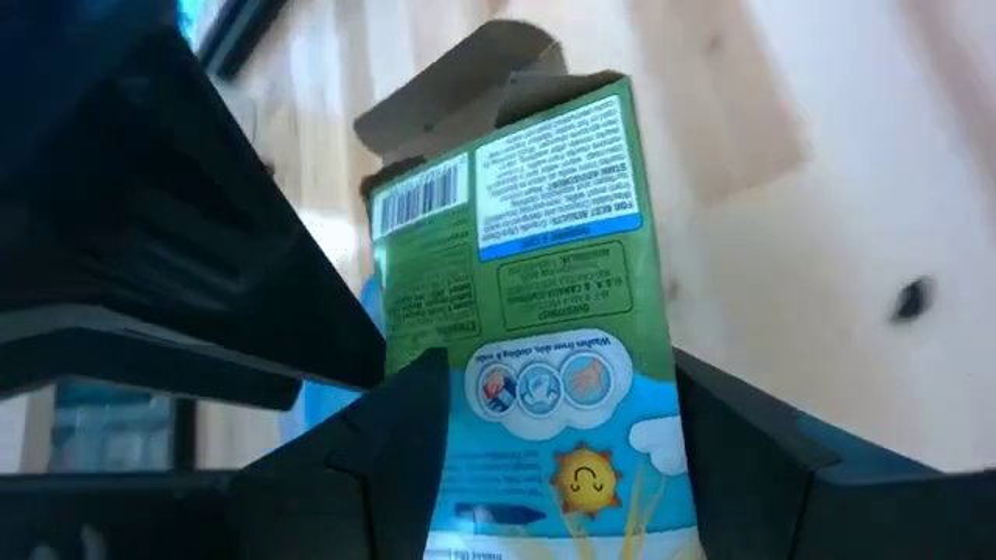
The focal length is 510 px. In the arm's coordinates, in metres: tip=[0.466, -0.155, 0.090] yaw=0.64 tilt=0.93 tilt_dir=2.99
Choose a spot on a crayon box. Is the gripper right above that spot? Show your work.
Crayon box: pixel (536, 325)
Where the gripper would land: (549, 372)
Gap right in the image ≈ 0.010 m (measured in the arm's xy plane; from this camera angle, the point appears left of the landing spot)
Gap up in the image ≈ 0.007 m
Image right, in the arm's axes = (cos(yaw), sin(yaw)) = (cos(0.64), sin(0.64)) = (0.802, 0.597)
Image up, in the arm's axes = (-sin(yaw), cos(yaw)) = (-0.597, 0.802)
Move = gap right × image right + gap up × image up = 0.010 × (0.802, 0.597) + 0.007 × (-0.597, 0.802) = (0.004, 0.012) m
Goal = tip + move = (0.466, -0.155) + (0.004, 0.012) = (0.470, -0.143) m
Distance to move = √(0.004² + 0.012²) = 0.013 m
Lined up (within 0.02 m)? 0.013 < 0.02, so yes
